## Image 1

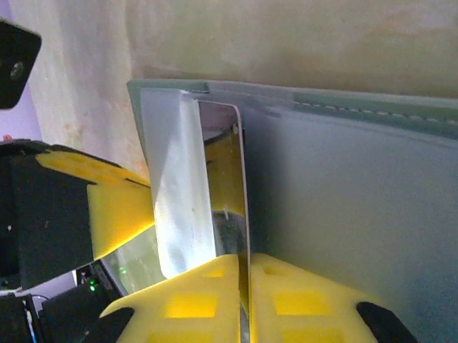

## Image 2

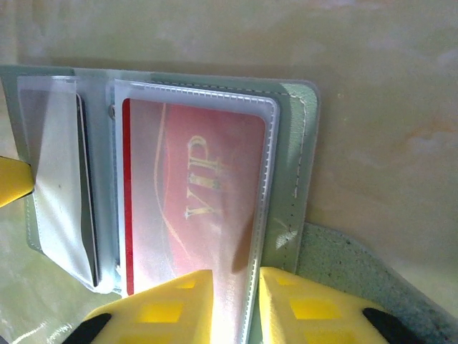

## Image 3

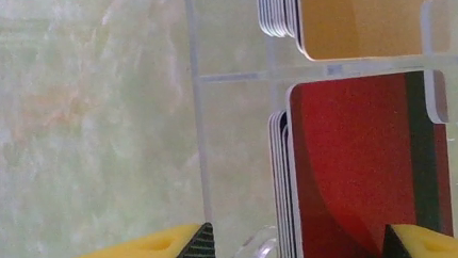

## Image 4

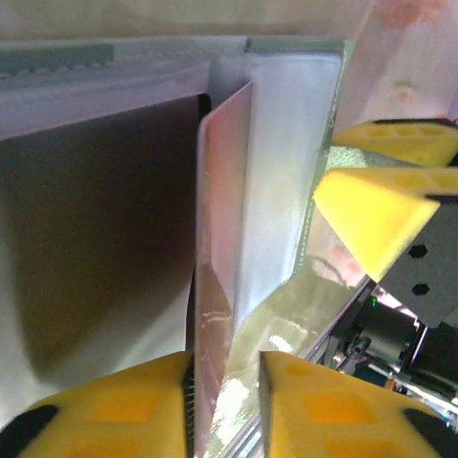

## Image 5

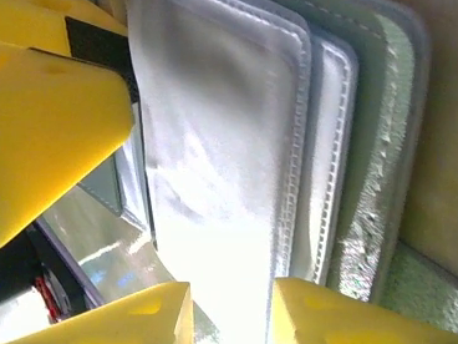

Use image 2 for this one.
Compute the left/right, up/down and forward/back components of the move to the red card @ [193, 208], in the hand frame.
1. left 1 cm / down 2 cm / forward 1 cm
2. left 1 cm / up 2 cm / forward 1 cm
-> 2. left 1 cm / up 2 cm / forward 1 cm
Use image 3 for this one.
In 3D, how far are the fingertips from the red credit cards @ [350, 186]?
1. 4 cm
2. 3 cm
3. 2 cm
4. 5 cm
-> 3. 2 cm
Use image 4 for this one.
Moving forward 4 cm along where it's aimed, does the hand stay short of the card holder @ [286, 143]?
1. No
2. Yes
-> 2. Yes
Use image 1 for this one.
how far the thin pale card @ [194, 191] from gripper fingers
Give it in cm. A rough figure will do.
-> 4 cm.
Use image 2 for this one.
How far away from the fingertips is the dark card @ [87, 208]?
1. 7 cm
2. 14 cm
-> 1. 7 cm
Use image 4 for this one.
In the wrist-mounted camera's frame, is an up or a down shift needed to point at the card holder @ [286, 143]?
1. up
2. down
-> 1. up
